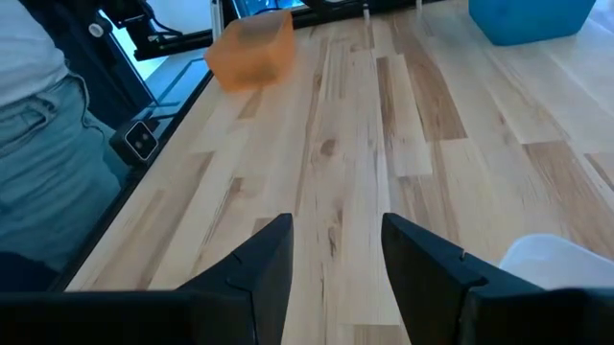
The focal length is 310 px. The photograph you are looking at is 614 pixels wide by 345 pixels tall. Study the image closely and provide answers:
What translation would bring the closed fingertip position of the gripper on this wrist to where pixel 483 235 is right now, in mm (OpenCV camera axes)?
(125, 32, 139)

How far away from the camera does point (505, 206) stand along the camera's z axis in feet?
0.861

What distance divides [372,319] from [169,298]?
0.216 m

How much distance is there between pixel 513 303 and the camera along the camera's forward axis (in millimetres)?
47

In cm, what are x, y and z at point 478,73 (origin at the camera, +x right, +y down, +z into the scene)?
(22.1, -13.4, 41.6)

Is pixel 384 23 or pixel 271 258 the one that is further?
pixel 384 23

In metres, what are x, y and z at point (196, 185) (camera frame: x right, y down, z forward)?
(-0.143, 0.016, 0.375)

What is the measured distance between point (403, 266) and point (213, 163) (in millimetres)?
353

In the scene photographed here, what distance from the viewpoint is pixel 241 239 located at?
30.1 centimetres

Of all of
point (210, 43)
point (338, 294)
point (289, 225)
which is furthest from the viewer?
point (210, 43)

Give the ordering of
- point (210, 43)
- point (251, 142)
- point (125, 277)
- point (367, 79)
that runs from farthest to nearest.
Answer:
point (210, 43) > point (367, 79) > point (251, 142) > point (125, 277)

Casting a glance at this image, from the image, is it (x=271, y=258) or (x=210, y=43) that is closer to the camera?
(x=271, y=258)

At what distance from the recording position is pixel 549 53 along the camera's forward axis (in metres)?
0.414

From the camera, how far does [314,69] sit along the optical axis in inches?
21.09

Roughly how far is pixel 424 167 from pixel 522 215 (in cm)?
9.5

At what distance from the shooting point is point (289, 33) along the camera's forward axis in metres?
0.578

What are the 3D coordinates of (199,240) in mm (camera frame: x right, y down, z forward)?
(-116, 68, 311)

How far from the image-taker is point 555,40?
43.2cm

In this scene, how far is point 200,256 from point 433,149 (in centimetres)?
26.0

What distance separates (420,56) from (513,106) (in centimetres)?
18.2

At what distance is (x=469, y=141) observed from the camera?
32.8cm

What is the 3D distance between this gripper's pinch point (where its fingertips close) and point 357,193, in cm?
20.4

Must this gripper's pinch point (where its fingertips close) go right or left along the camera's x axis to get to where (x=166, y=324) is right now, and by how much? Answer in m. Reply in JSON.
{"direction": "left", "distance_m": 0.027}

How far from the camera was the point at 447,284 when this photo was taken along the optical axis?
64mm

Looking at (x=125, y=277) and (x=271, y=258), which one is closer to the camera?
(x=271, y=258)

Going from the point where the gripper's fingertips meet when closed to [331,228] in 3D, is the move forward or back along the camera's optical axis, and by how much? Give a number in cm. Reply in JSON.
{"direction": "forward", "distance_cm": 17.7}

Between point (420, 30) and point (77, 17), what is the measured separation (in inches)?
26.69
